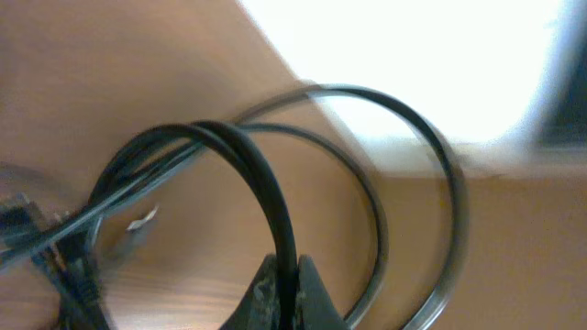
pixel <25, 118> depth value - 21.2 cm
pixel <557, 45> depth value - 44.2 cm
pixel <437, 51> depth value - 48.5 cm
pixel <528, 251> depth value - 57.9 cm
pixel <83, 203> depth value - 24.1 cm
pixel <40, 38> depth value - 22.2 cm
